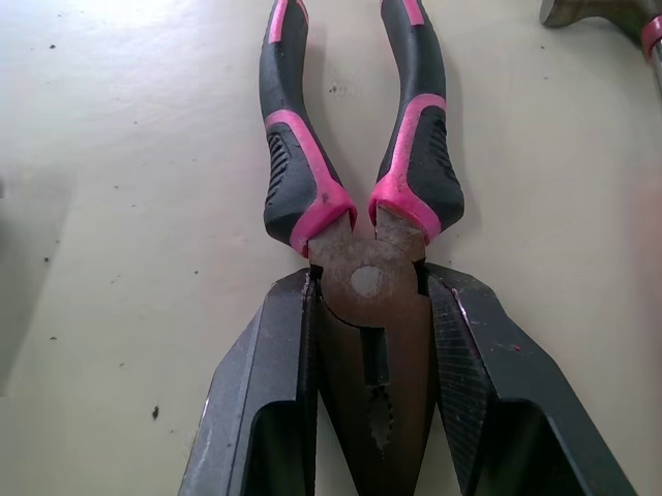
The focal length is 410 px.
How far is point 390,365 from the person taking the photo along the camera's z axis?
0.080 meters

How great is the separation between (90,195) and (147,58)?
61mm

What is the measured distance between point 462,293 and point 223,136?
9.0cm

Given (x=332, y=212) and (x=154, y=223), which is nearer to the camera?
(x=332, y=212)

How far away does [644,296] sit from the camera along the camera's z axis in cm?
10.2

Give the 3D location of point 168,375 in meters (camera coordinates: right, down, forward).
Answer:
(-0.039, 0.031, 0.096)

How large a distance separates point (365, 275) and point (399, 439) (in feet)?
0.109

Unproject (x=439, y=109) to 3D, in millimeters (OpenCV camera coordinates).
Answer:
(29, -38, 109)

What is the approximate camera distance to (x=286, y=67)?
4.54 inches

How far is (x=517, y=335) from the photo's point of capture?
67 mm

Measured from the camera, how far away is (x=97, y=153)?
12.7 cm

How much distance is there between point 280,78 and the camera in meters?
0.116

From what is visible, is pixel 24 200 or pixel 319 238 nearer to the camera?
pixel 319 238

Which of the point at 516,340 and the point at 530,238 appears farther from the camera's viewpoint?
the point at 530,238

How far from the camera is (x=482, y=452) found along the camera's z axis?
6.3cm

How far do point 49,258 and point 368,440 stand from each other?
0.320 ft

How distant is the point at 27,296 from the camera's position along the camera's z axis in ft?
0.347

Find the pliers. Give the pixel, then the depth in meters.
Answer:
[313,202], 0.094 meters
